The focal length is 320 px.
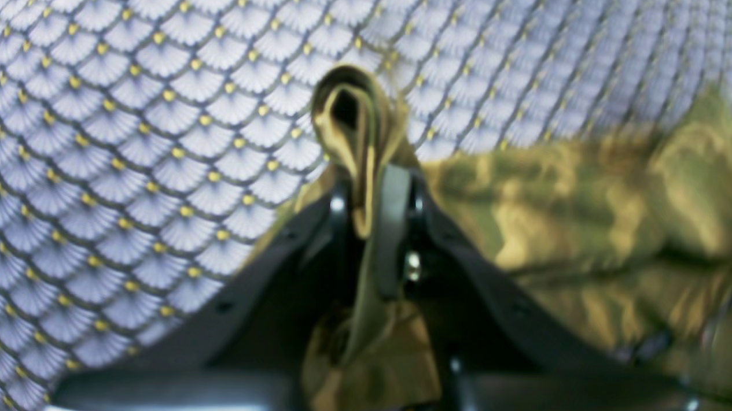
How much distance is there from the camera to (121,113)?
0.681ft

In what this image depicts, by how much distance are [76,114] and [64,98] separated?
0.045 feet

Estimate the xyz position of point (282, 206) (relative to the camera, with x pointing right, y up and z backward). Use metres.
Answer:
(-0.055, -0.001, -0.209)

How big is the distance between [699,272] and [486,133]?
175mm

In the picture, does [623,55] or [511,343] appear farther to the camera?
[623,55]

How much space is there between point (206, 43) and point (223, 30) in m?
0.01

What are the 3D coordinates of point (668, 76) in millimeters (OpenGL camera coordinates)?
(250, 107, -252)

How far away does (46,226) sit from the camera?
0.642 ft

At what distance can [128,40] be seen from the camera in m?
0.21

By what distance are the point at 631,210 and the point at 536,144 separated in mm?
77

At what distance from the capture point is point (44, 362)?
7.30 inches

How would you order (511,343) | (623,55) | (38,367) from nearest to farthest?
(511,343)
(38,367)
(623,55)

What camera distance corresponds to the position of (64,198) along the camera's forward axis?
7.81 inches

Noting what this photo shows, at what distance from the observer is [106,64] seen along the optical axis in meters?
0.21

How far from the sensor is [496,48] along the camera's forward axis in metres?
0.24

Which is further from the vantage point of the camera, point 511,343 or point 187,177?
point 187,177

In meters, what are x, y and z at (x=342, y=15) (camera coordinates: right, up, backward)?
(-0.017, 0.138, -0.230)

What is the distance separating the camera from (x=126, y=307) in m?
0.19

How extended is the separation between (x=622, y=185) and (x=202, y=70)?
305mm

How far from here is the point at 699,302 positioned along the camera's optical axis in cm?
20.9

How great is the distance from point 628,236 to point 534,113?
108 mm

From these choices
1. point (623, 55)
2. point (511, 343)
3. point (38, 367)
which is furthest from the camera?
point (623, 55)
